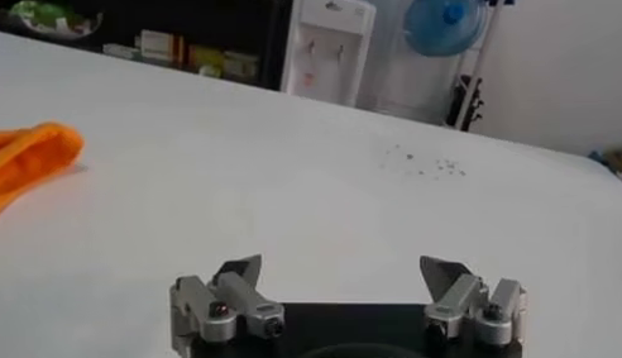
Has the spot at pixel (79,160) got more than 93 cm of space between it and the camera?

No

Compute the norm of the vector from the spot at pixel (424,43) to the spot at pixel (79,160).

Roughly 133.1 cm.

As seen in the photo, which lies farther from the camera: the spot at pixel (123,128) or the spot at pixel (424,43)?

The spot at pixel (424,43) is the more distant one.

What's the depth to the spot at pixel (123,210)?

Close to 34.9 cm.

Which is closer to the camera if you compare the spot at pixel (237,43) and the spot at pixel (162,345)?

Should be the spot at pixel (162,345).

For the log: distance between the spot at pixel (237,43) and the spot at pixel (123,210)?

~164.6 cm

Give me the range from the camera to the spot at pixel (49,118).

About 46.4 cm.

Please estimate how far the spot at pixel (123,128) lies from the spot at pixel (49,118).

Roughly 7.7 cm in a straight line.

